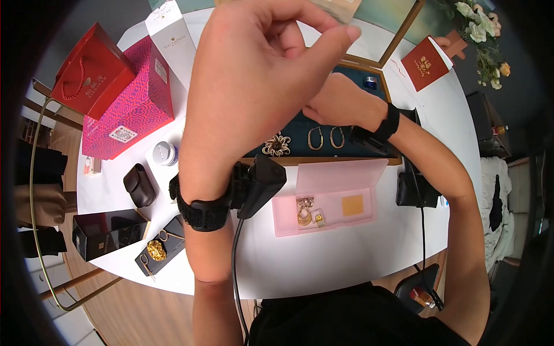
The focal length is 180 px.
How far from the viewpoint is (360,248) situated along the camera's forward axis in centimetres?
33.4

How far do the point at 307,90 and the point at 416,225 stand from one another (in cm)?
46.4

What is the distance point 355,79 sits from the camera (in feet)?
1.156

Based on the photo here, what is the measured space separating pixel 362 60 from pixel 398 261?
0.510m

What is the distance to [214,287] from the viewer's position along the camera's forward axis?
0.205 meters

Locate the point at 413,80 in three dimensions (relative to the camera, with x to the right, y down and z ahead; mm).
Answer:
(407, -315, 392)

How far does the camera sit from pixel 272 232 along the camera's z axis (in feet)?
1.045

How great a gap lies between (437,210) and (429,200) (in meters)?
0.061

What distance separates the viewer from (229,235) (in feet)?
0.641

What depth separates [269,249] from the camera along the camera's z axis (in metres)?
0.315

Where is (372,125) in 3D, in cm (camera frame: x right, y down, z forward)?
(12.4, -7.5, 22.3)

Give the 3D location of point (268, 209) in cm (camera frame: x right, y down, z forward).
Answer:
(-3.3, 5.8, 32.4)

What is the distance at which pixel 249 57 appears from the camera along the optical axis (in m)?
0.065

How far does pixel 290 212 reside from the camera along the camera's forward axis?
0.309 m

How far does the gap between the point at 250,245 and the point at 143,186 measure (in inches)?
9.32

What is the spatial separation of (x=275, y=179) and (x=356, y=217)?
25.5 cm

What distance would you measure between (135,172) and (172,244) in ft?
0.513

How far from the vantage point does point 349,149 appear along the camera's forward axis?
33.0cm
